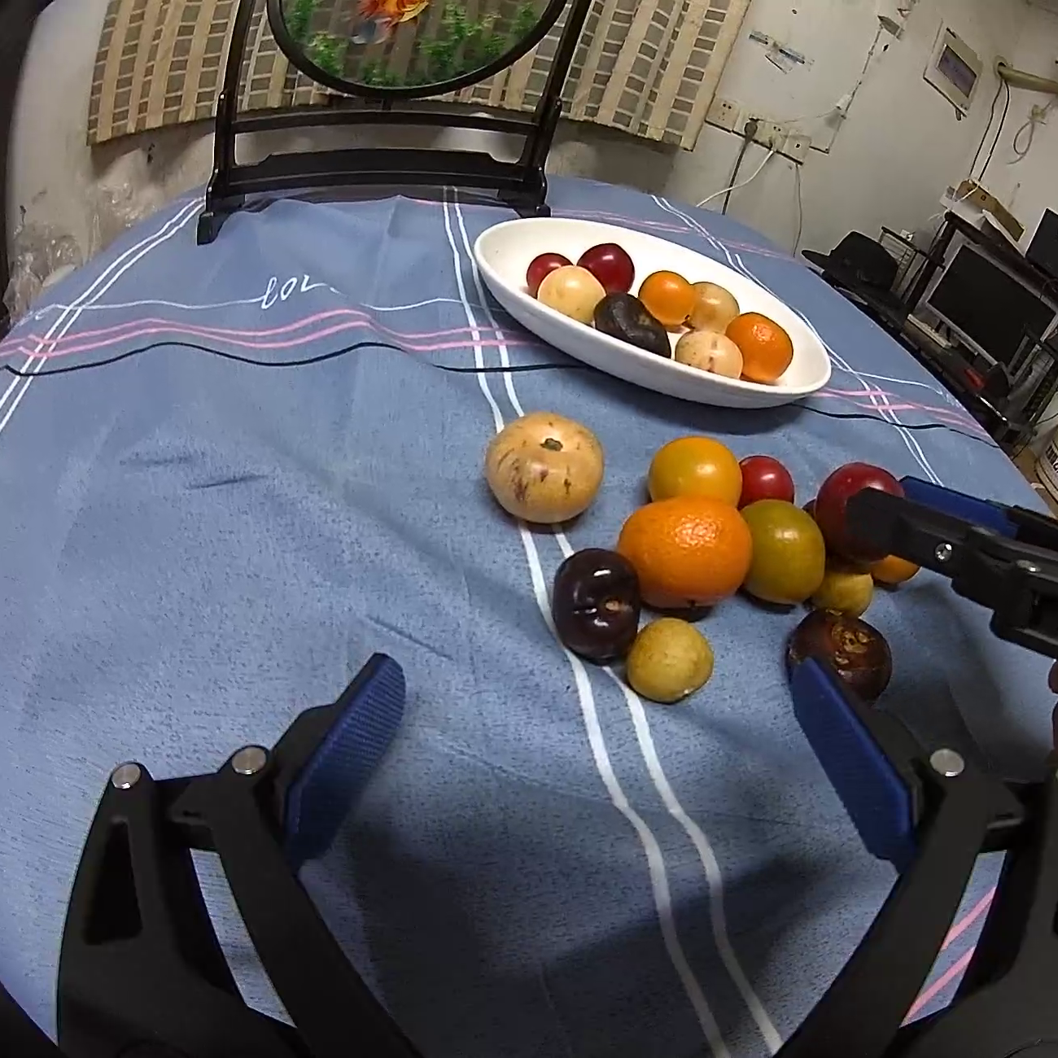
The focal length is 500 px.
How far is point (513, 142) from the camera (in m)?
0.895
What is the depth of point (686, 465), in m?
0.188
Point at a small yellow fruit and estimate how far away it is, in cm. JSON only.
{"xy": [671, 659], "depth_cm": 13.6}
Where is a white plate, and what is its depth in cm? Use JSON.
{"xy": [504, 251], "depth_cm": 31.0}
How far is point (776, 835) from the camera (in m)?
0.116
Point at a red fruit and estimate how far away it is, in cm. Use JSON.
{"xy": [607, 262], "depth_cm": 30.0}
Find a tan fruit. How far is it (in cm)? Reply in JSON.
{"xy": [544, 465], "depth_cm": 16.7}
